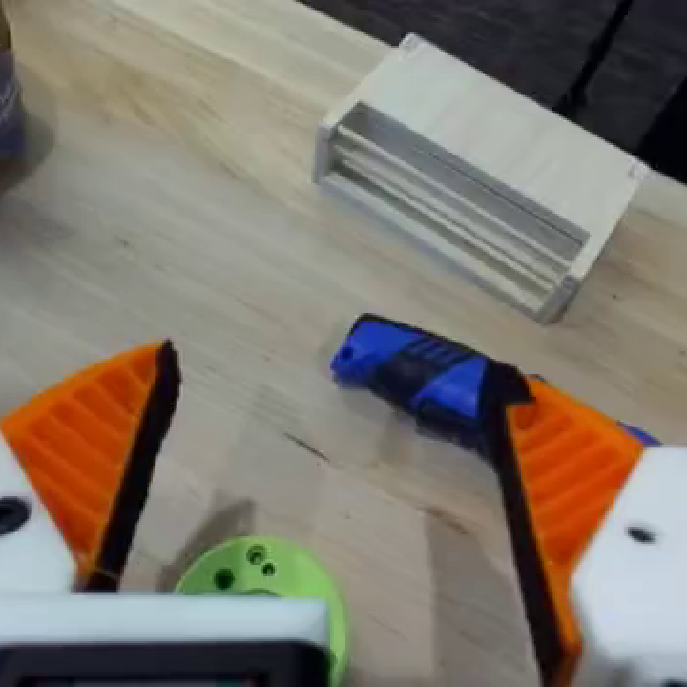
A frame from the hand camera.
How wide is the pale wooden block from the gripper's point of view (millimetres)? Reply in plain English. Just about 118mm.
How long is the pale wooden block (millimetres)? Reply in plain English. Approximately 181mm.
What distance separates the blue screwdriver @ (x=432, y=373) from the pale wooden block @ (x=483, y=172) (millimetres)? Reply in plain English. It's about 133mm.
